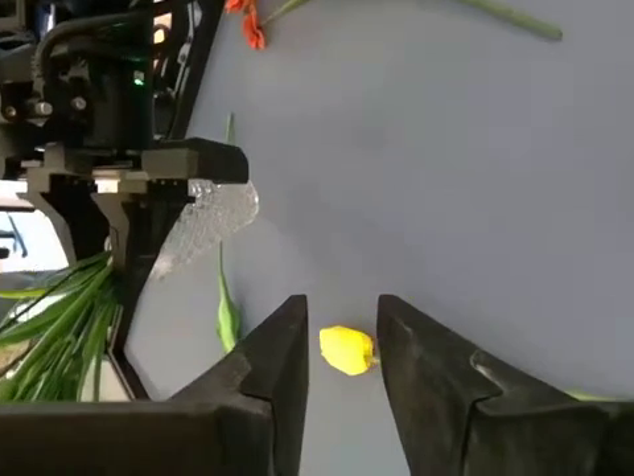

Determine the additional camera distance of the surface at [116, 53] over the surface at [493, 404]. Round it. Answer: around 0.17 metres
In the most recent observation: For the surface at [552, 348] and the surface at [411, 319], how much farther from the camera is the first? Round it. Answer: around 0.16 metres
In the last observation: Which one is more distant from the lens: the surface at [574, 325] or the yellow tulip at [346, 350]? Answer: the yellow tulip at [346, 350]
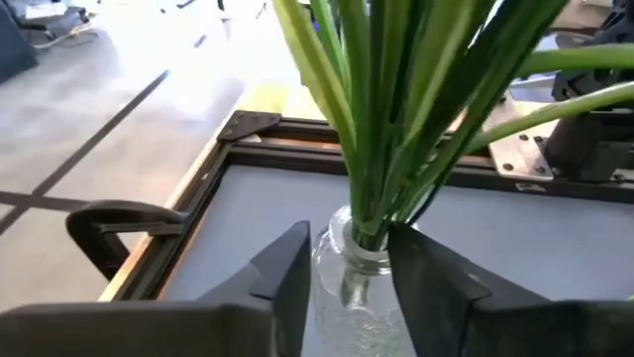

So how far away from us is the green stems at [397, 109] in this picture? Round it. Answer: around 0.08 metres
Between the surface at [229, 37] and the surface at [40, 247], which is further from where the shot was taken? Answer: the surface at [229, 37]
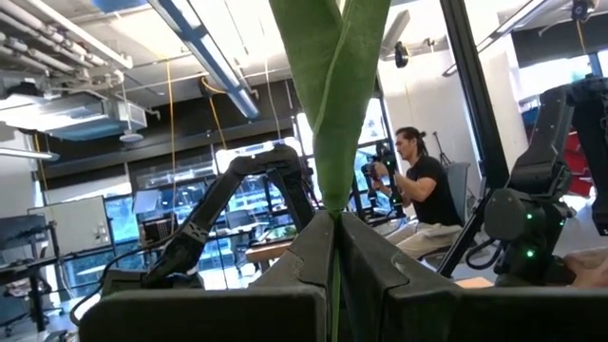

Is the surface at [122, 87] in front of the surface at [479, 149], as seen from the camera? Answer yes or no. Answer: no
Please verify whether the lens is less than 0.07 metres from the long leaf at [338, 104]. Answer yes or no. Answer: no
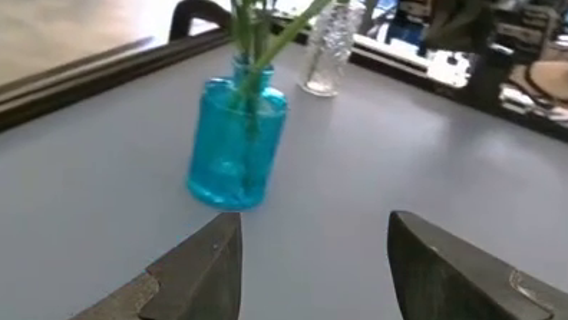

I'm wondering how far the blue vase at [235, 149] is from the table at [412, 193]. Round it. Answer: around 0.19 metres
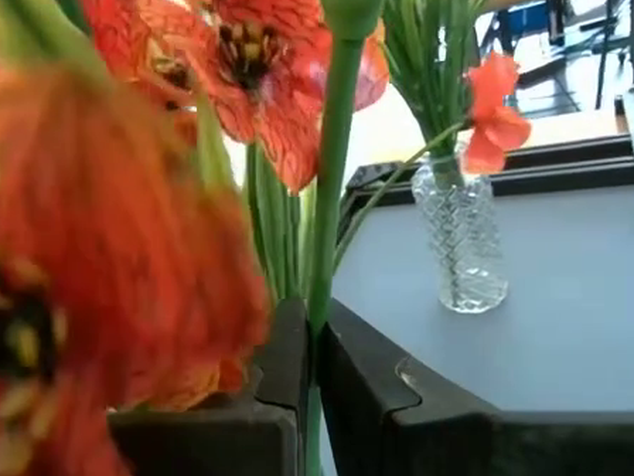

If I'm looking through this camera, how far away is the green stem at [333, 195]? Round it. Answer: around 0.09 metres
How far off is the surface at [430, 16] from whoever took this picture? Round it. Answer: around 0.28 metres
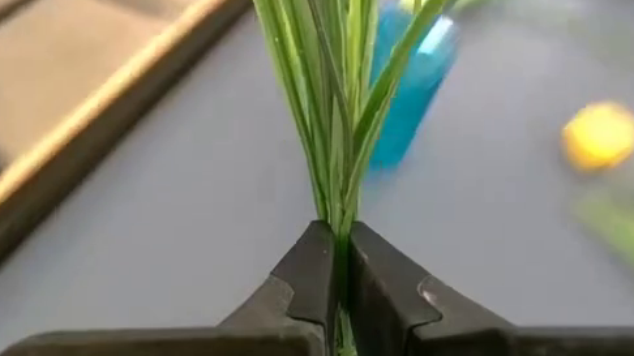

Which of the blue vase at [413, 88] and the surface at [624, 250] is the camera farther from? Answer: the surface at [624, 250]
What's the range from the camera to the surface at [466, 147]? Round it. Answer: around 0.34 metres
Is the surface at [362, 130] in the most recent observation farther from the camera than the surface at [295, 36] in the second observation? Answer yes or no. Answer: yes
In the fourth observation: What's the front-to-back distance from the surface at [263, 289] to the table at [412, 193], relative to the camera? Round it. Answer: around 0.15 metres
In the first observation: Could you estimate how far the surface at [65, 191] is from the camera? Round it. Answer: around 0.26 metres
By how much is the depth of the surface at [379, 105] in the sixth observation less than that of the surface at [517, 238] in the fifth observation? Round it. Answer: 0.33 metres
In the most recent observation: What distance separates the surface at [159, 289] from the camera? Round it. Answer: around 0.23 metres
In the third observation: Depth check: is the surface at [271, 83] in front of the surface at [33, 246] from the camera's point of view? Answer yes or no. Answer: no
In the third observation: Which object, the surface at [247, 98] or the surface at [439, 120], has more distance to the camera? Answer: the surface at [439, 120]
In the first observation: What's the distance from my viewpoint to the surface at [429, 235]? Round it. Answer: around 0.30 metres
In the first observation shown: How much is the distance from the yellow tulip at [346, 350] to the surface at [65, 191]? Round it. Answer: around 0.22 metres
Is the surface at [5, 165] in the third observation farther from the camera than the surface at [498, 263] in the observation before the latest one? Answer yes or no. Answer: yes
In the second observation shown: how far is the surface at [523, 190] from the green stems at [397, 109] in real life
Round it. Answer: around 0.30 metres
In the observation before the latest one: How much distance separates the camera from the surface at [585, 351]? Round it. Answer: around 0.32 metres
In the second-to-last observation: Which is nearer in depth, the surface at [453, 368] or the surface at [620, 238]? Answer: the surface at [453, 368]
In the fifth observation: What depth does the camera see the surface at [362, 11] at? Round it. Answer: around 0.07 metres
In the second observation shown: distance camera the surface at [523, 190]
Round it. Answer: around 0.32 metres
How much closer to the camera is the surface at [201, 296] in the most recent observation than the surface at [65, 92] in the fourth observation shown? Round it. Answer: 0.18 metres
